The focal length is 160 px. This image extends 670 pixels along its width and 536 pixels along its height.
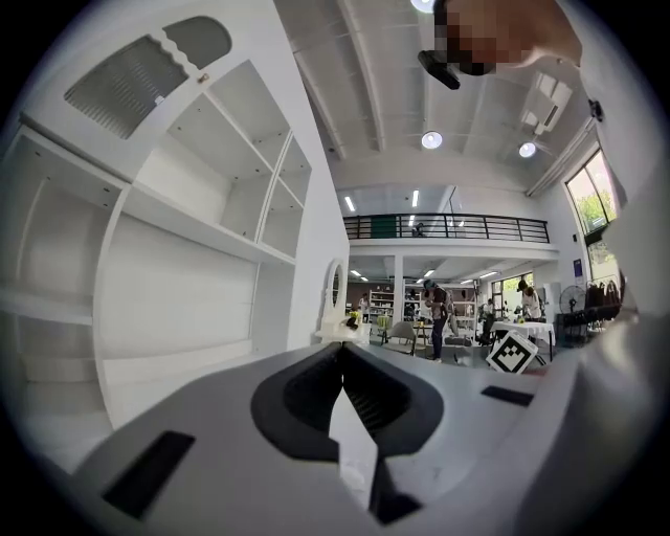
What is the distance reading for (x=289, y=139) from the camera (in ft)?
2.034

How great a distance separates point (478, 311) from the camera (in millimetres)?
3402

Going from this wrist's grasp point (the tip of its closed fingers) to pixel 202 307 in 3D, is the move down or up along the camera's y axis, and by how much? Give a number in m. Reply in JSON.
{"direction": "down", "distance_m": 0.114}

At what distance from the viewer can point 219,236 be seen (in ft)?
1.351

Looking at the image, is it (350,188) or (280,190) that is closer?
(280,190)

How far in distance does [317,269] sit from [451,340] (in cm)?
459.8

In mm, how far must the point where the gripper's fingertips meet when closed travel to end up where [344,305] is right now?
2422

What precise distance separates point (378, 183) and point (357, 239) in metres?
2.000

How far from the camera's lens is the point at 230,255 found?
66.3 cm

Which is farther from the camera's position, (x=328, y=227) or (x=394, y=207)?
(x=394, y=207)

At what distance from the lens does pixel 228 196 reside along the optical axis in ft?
1.945

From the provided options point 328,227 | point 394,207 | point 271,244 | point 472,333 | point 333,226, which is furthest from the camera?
point 394,207

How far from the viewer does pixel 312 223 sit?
138.0 cm

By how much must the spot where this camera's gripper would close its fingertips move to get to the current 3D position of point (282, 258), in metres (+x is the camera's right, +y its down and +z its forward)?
(-0.258, -0.091, 0.555)

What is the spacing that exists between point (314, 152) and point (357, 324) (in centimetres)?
201.6

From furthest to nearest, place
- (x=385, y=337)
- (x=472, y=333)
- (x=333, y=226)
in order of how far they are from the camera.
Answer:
(x=472, y=333), (x=385, y=337), (x=333, y=226)

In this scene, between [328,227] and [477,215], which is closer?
[328,227]

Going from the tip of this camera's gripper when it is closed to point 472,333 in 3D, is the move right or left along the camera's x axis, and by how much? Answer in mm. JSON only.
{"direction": "right", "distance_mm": 3602}

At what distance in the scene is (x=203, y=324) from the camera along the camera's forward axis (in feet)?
1.690

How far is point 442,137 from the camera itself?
140.50 inches

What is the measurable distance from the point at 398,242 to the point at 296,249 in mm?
3778

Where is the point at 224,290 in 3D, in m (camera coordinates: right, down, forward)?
(-0.531, 0.110, 0.631)

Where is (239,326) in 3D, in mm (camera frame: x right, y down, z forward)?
(-514, 306, 703)

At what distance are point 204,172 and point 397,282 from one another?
159.49 inches

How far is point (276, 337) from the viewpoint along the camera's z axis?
720mm

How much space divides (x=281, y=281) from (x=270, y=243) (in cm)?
22.4

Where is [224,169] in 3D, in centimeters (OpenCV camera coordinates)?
(-47.6, -40.7, 50.6)
